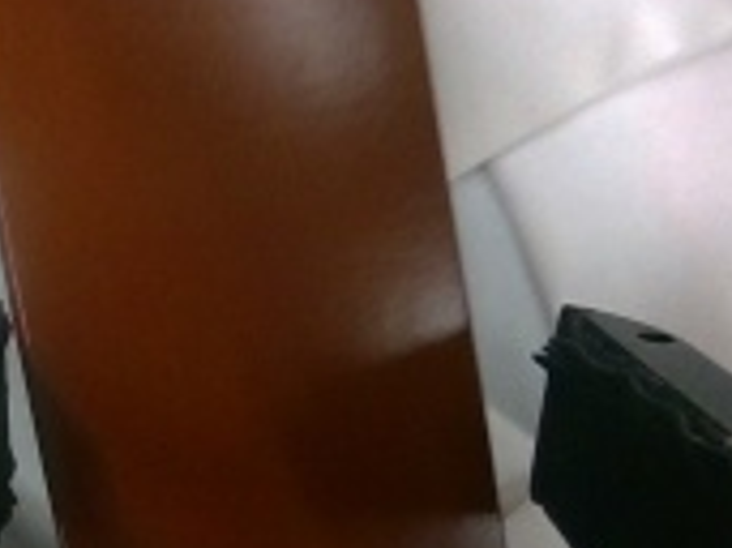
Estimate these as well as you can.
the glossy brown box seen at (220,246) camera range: 109 mm.
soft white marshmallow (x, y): Not visible.
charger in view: No.
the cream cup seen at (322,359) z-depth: Can't see any cream cup.
